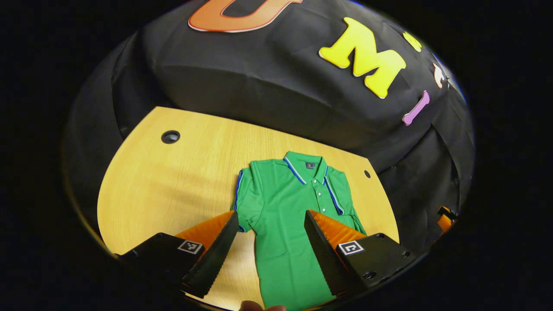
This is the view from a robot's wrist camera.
* **the surface at (275, 121) depth from viewpoint:** 46.1 cm
* **camera depth of the surface at (292, 131):** 50.7 cm
* **range the surface at (364, 178) to the surface at (324, 63):** 56.2 cm
* **real distance the surface at (206, 236) to the surface at (275, 121):** 43.9 cm
* **the surface at (364, 178) camera range:** 54.2 cm
* **sensor-to-surface at (370, 233) distance:** 31.8 cm
* **the surface at (324, 63) distance from viewpoint:** 29.5 cm
* **farther of the surface at (305, 93) and the surface at (206, 236):** The surface at (305, 93)
